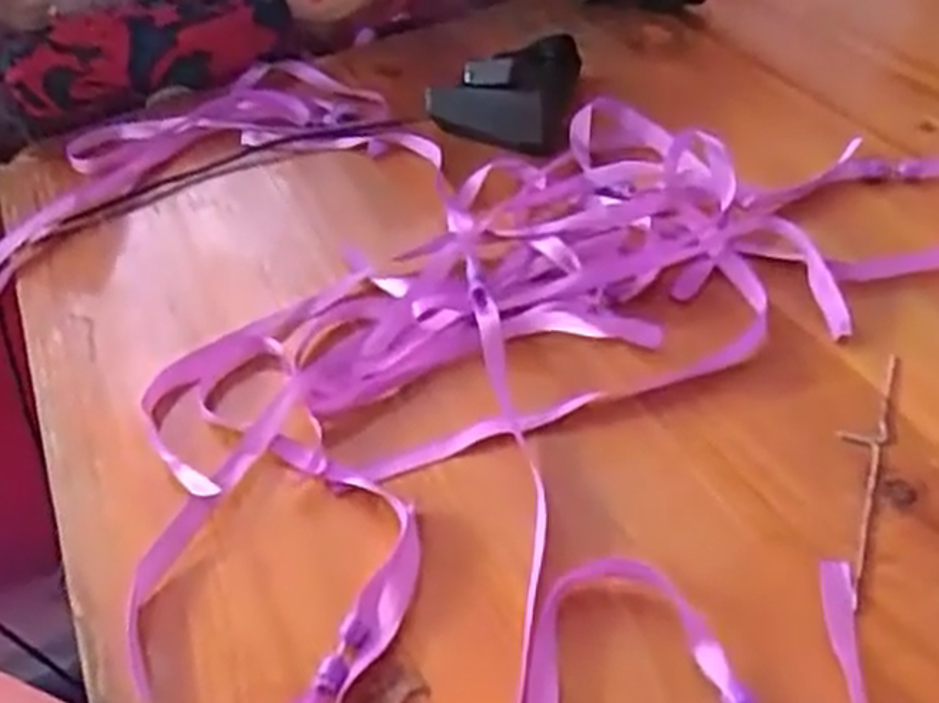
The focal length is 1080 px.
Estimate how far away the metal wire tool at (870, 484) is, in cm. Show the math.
Edges: (899, 361), (852, 604)
Real size across the view ≈ 8.8 cm
Size in the image = √((899 − 852)² + (604 − 361)²) = 248 px
Distance from the camera = focal length × real size ÷ size in the image = 1080 × 8.8 ÷ 248 = 38.3 cm
